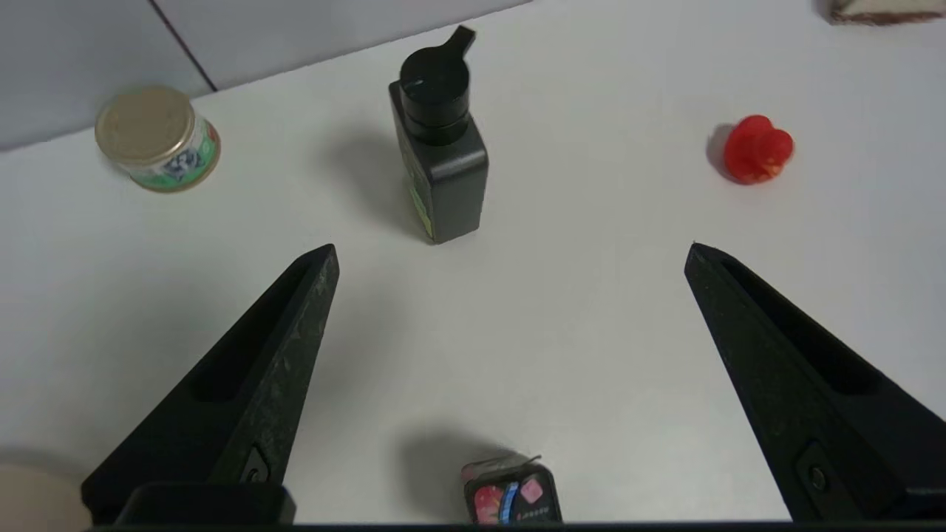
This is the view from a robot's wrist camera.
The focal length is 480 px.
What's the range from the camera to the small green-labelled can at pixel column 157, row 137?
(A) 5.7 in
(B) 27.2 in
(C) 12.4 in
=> C
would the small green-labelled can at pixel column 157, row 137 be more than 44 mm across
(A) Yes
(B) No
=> A
